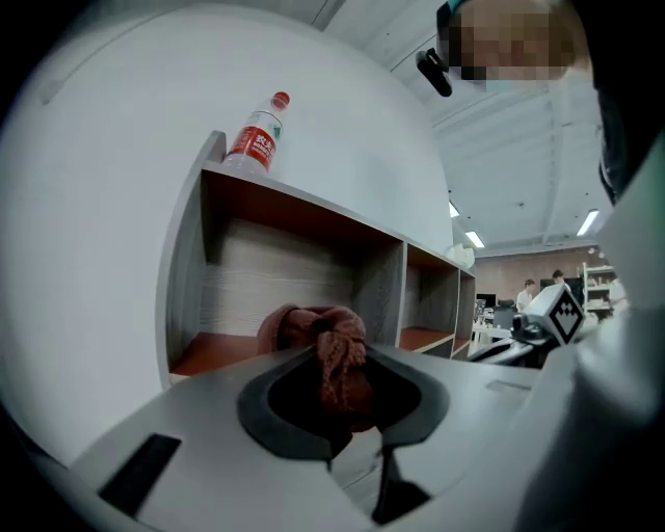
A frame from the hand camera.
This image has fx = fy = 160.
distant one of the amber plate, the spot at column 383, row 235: not visible
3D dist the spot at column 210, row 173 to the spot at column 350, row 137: 0.429m
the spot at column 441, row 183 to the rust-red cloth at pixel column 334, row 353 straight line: 1.034m
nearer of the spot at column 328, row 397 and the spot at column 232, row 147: the spot at column 328, row 397
